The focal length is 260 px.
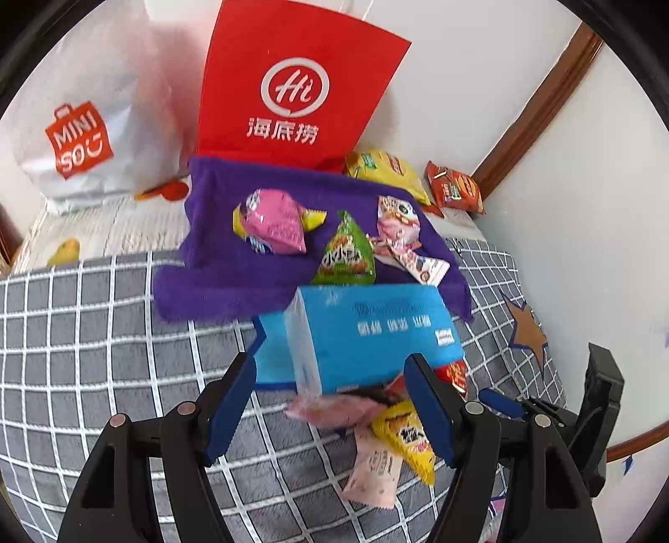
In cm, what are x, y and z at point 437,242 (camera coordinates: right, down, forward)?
(16.0, -7.1, 35.5)

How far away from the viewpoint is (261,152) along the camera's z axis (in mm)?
307

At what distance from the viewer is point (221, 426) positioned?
0.233 ft

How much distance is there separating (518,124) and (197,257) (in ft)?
2.484

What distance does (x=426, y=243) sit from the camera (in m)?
0.363

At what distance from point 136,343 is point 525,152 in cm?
84.8

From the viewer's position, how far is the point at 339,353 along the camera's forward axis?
18.0 centimetres

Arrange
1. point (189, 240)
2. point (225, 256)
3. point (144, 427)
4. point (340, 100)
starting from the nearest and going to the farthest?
point (144, 427)
point (189, 240)
point (225, 256)
point (340, 100)

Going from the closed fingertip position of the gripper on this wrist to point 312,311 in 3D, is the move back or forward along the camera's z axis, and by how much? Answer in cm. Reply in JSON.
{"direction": "forward", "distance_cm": 6.1}

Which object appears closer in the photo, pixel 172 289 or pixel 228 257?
pixel 172 289

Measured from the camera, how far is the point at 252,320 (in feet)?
0.750

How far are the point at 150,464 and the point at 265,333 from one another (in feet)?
0.524

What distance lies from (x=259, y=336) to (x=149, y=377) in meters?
0.108

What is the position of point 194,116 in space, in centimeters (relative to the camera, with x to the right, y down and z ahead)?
(-19.6, -25.2, 26.9)

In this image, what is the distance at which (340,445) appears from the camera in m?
0.194

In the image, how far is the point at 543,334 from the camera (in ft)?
1.304

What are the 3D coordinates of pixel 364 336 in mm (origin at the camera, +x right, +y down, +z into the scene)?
(27, 35, 193)

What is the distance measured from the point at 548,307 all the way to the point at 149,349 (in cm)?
76.6

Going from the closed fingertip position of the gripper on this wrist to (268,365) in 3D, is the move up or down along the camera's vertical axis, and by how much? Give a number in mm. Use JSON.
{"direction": "down", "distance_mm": 30}

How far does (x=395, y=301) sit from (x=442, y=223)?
33.3cm

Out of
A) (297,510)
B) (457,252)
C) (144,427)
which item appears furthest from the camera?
(457,252)

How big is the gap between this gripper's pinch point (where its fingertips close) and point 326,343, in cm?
5.1

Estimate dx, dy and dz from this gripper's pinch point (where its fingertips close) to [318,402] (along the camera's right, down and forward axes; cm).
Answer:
(-0.7, 4.2, 3.5)

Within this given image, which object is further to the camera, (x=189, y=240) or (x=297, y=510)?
(x=189, y=240)

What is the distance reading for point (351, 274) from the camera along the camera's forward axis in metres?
0.246

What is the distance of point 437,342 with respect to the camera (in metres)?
0.217

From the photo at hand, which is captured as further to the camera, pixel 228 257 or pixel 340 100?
pixel 340 100
